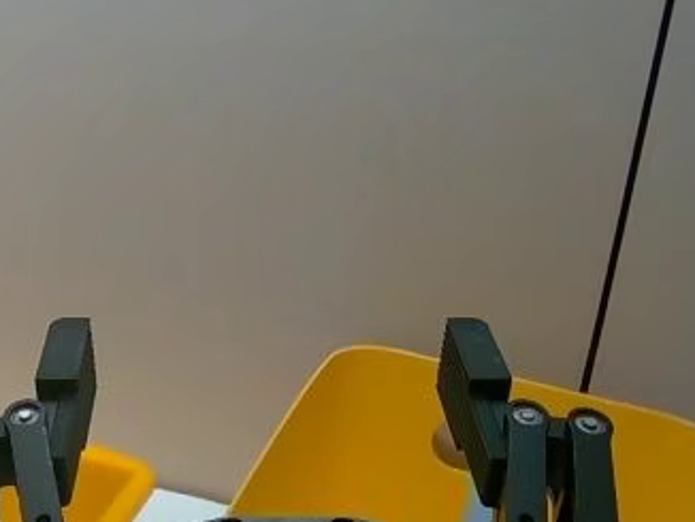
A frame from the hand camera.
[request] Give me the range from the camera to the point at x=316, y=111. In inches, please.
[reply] 17.9
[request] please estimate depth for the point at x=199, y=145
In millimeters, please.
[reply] 462
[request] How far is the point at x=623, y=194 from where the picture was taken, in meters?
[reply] 0.458
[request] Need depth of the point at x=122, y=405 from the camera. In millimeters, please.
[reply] 509
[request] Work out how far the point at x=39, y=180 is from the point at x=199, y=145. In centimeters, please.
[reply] 10.0
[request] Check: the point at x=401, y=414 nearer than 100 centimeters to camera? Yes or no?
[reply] yes
